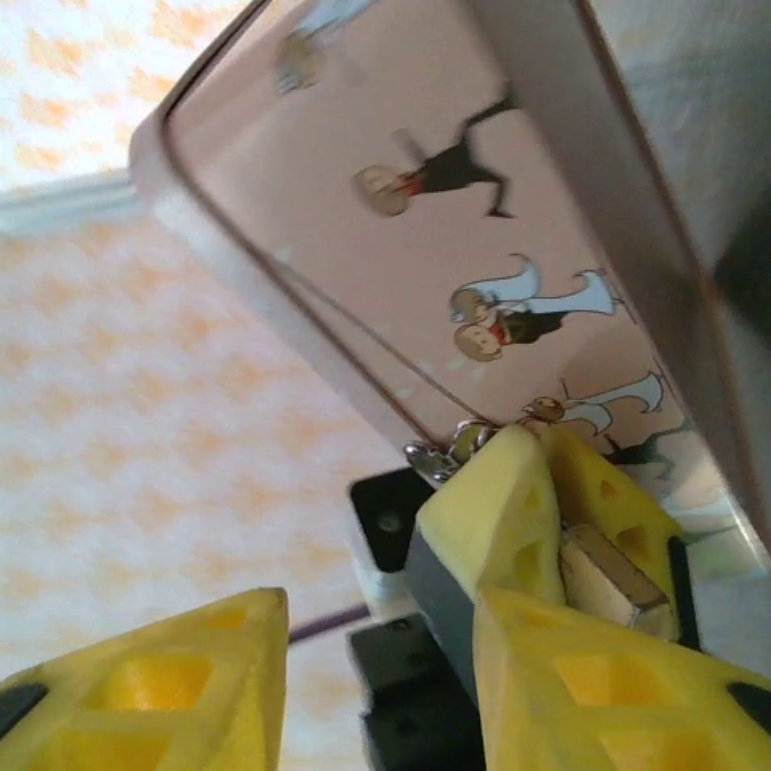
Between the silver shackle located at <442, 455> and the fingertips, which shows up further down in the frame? The fingertips are further down in the frame.
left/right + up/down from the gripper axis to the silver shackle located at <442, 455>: Move the gripper 18 mm to the right and 30 mm down.
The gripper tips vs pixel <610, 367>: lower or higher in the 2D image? The gripper tips are lower in the 2D image.
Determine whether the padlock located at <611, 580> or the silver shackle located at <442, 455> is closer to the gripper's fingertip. The nearer one: the padlock.
